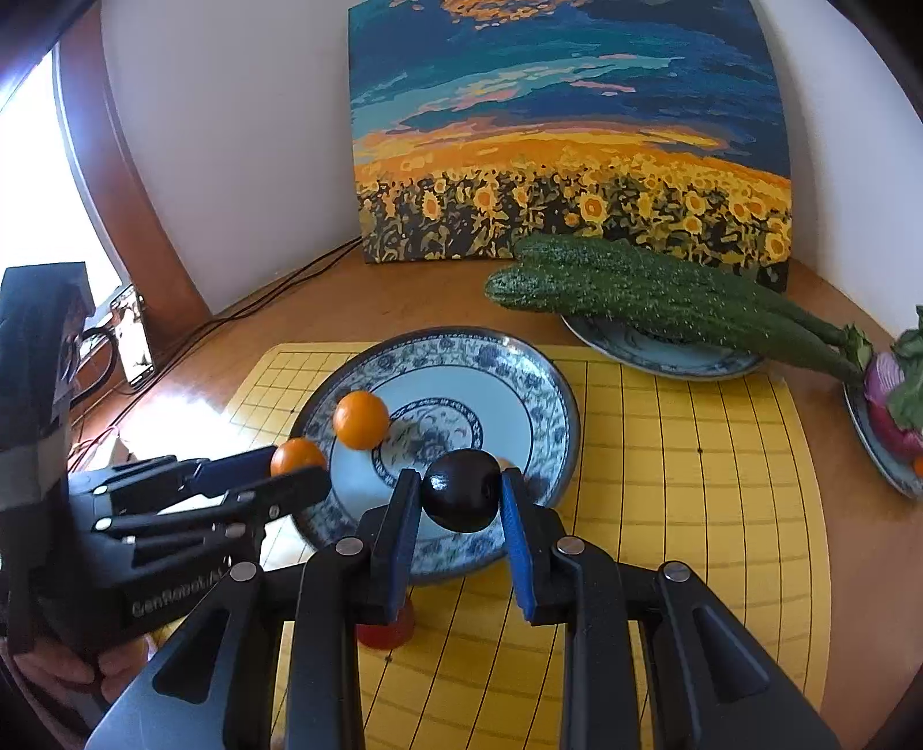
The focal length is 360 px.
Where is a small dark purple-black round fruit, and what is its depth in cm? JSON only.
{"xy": [460, 493], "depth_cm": 11.0}
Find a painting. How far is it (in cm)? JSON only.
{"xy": [501, 120], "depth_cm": 28.1}
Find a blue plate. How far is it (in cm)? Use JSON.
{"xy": [661, 357], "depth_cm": 20.7}
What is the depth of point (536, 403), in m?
0.204
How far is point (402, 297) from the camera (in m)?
0.348
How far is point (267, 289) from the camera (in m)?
0.465
